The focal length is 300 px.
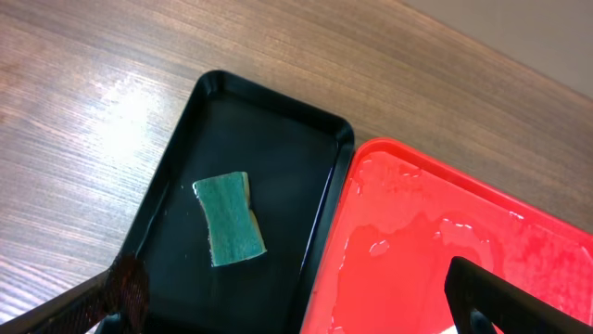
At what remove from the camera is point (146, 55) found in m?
0.35

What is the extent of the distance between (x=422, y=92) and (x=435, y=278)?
0.824ft

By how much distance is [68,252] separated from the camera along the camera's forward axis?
0.979 ft

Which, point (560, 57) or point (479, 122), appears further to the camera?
point (560, 57)

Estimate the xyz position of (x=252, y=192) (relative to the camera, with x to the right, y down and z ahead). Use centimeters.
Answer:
(-5.1, 2.9, 34.7)

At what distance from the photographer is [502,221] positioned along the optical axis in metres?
0.41

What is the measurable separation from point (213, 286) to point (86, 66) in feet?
0.94

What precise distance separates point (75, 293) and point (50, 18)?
408 mm

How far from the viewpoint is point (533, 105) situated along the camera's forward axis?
46.4 cm

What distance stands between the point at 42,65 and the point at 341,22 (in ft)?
1.21

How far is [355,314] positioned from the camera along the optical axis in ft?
1.13

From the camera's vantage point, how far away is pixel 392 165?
1.279 ft

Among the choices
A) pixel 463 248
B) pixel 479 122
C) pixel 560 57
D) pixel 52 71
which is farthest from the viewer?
pixel 560 57

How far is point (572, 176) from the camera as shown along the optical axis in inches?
17.82

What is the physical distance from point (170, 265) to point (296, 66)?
0.28 meters

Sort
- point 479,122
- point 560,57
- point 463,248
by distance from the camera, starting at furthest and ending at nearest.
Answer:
point 560,57 > point 479,122 > point 463,248

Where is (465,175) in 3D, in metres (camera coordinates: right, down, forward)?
(0.223, 0.011, 0.394)

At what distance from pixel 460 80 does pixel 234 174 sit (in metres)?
0.36

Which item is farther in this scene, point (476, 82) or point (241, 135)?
point (476, 82)

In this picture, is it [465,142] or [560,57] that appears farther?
[560,57]

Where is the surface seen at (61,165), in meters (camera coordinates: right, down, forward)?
(-0.247, -0.002, 0.313)

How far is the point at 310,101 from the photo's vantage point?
38.7 cm

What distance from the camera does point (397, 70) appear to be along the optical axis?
42.5 cm
